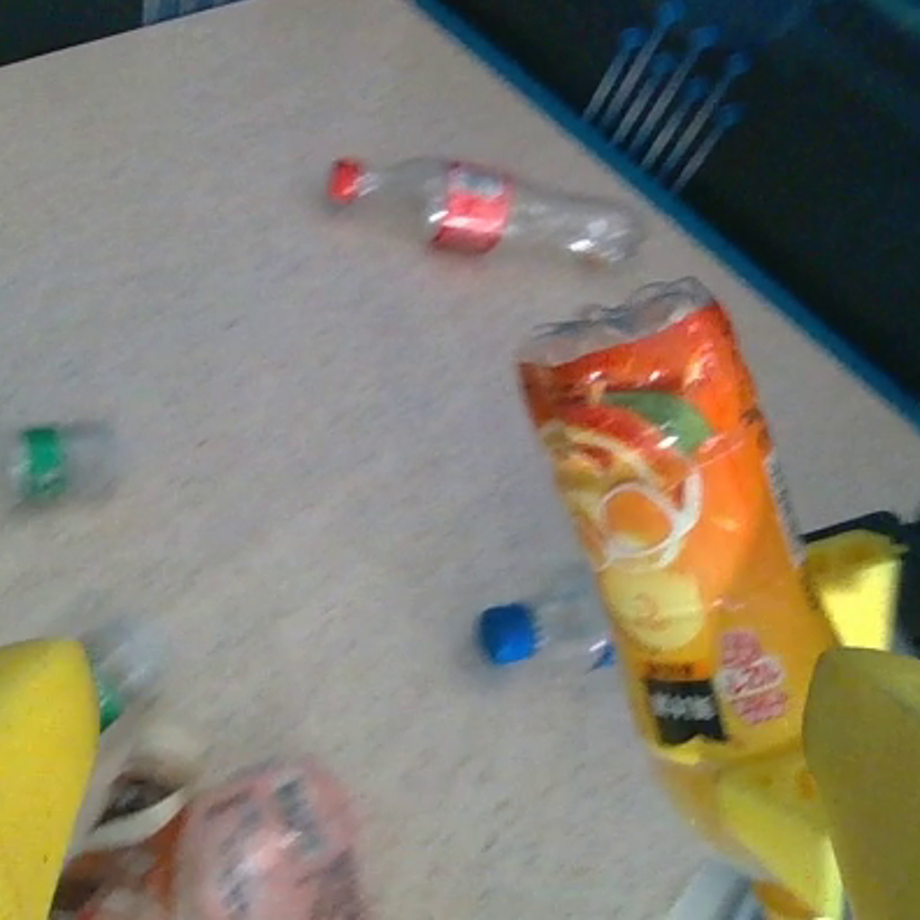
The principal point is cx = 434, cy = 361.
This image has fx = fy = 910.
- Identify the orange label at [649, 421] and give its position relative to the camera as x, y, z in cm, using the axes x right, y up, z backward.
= (5.5, -1.6, -23.4)
